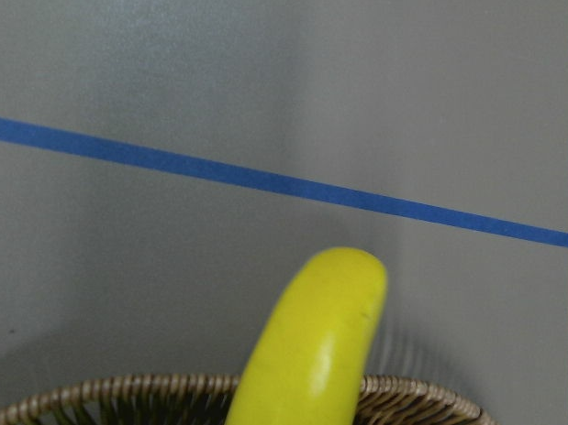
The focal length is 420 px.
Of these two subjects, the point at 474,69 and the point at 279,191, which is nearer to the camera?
the point at 279,191

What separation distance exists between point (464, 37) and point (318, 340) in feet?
0.733

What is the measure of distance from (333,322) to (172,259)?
8.5cm

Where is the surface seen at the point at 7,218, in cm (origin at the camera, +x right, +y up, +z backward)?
(-11.5, -0.2, -17.6)

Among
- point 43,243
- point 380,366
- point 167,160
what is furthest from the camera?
point 380,366

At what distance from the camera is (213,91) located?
8.29 inches

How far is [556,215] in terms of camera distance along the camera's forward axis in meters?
0.279

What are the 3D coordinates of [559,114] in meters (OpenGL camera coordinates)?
(0.190, 0.067, -0.289)

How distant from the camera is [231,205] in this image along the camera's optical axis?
208 millimetres

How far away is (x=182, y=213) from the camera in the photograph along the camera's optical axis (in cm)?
20.0

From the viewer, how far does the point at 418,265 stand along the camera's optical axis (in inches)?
9.46

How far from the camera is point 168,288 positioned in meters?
0.194

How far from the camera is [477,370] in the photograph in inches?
9.72

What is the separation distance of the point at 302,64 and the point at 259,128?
0.147 feet

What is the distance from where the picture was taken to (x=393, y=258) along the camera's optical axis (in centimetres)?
23.5

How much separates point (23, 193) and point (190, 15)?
0.115 metres

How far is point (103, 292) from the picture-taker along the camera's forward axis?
0.185m

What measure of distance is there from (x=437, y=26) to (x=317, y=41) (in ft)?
0.277

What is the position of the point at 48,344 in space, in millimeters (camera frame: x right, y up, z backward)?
(-98, -55, -176)

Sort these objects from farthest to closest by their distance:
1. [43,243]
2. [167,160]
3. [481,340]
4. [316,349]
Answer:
[481,340] → [167,160] → [43,243] → [316,349]

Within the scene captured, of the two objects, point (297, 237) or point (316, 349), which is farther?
point (297, 237)

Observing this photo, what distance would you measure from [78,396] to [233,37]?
175mm

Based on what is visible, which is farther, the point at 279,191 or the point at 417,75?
the point at 417,75
